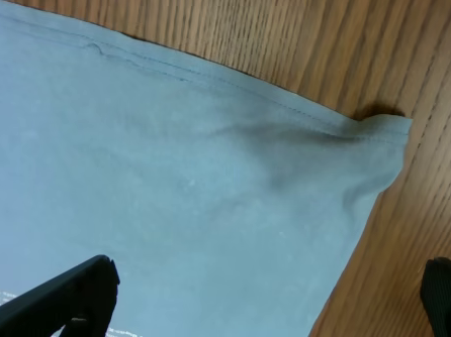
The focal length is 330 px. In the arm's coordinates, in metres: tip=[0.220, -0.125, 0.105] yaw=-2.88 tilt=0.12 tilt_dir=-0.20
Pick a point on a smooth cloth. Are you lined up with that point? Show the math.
Smooth cloth: at (138, 156)
Spot straight below the gripper: (290, 143)
Error right in the image ≈ -0.101 m
Error up in the image ≈ -0.015 m
Image right, in the arm's axes = (cos(yaw), sin(yaw)) = (cos(-2.88), sin(-2.88)) = (-0.966, -0.259)
Image up, in the arm's axes = (-sin(yaw), cos(yaw)) = (0.259, -0.966)
Move = error right × image right + error up × image up = -0.101 × (-0.966, -0.259) + (-0.015) × (0.259, -0.966) = (0.094, 0.041) m
Target = tip + move = (0.220, -0.125) + (0.094, 0.041) = (0.314, -0.084) m
Length of the move = √(0.094² + 0.041²) = 0.103 m
Lined up (within 0.02 m)? 0.103 ≥ 0.02, so no
